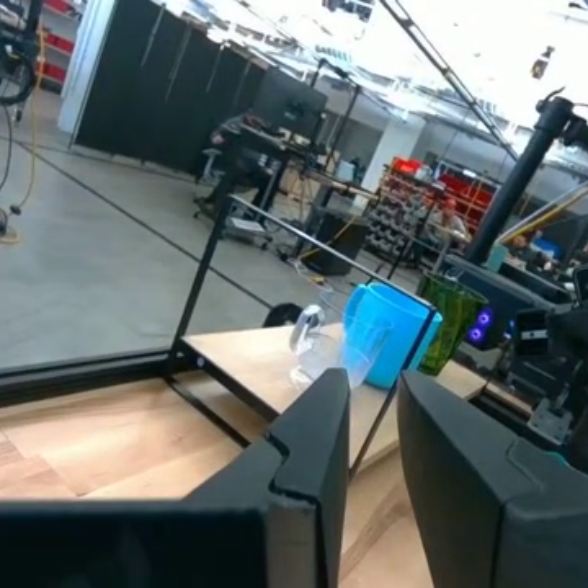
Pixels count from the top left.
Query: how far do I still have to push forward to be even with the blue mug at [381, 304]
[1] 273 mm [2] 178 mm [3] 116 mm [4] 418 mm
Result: [4]
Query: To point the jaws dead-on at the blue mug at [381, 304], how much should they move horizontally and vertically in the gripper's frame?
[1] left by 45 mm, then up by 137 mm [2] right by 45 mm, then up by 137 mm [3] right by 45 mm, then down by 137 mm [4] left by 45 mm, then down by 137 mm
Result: [3]
